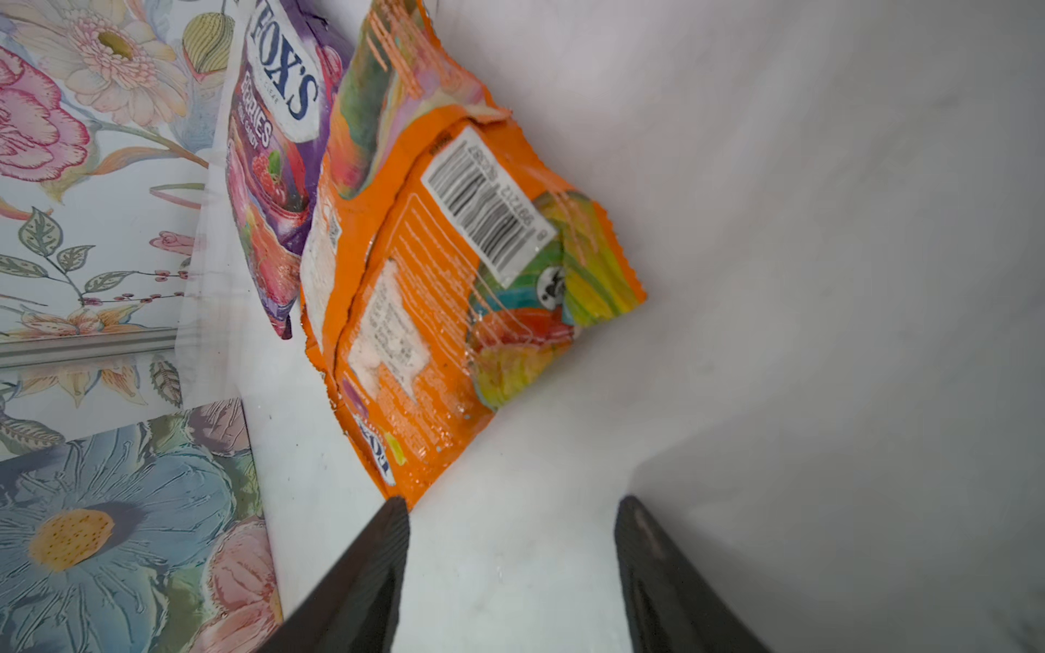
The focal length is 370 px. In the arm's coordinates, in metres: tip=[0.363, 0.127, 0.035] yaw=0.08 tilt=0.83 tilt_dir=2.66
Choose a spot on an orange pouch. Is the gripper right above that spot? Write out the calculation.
Orange pouch: pixel (462, 259)
Where the gripper would land: (556, 481)
Error right in the image ~ -0.009 m
Error up in the image ~ 0.062 m
Image right, in the arm's axes = (cos(yaw), sin(yaw)) = (cos(0.08), sin(0.08)) = (0.997, 0.080)
Image up, in the arm's axes = (-sin(yaw), cos(yaw)) = (-0.080, 0.997)
Move = error right * image right + error up * image up = -0.009 * (0.997, 0.080) + 0.062 * (-0.080, 0.997) = (-0.014, 0.061) m
Target = tip + move = (0.363, 0.127) + (-0.014, 0.061) = (0.349, 0.188) m
Length of the move = sqrt((-0.014)**2 + 0.061**2) = 0.063 m
Lined up (within 0.02 m)? 0.063 >= 0.02, so no
